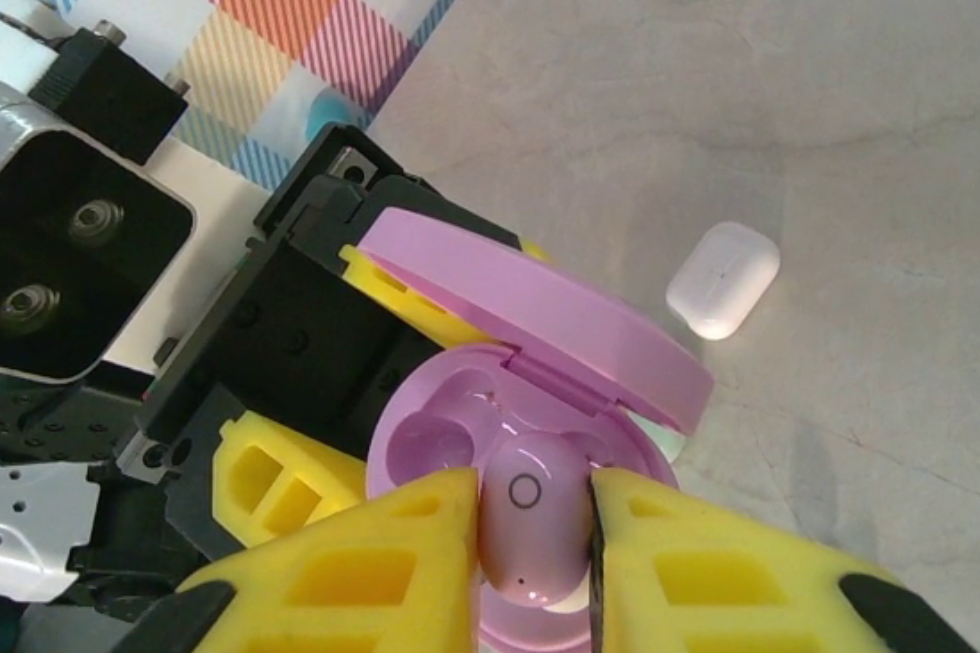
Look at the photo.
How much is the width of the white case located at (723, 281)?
Just about 4.1 cm.
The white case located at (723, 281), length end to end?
That's around 5.8 cm.
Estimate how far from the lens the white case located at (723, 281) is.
Depth: 34.9 cm.
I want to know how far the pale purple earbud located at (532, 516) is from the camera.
I'd estimate 8.5 cm.
